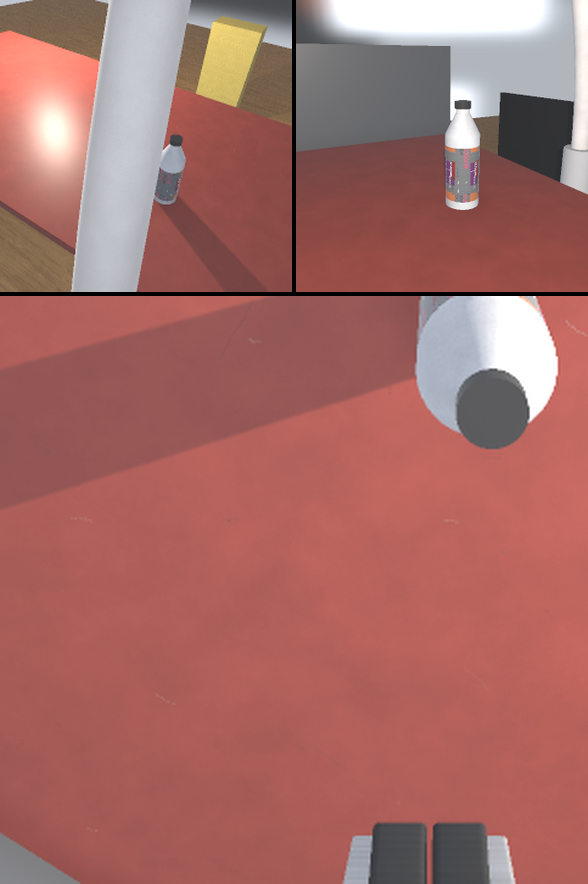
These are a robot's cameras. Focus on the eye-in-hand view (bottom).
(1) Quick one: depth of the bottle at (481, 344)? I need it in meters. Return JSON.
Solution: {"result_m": 0.411}
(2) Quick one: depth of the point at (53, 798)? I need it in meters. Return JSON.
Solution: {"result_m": 0.792}
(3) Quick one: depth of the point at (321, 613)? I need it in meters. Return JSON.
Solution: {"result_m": 0.681}
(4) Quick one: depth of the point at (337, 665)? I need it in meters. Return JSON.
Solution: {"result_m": 0.700}
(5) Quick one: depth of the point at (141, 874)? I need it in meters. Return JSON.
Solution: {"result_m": 0.823}
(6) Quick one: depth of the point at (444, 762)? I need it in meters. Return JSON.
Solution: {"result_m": 0.731}
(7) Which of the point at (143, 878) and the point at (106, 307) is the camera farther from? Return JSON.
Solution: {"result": "point at (143, 878)"}
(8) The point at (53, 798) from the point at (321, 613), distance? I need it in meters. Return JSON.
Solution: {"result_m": 0.272}
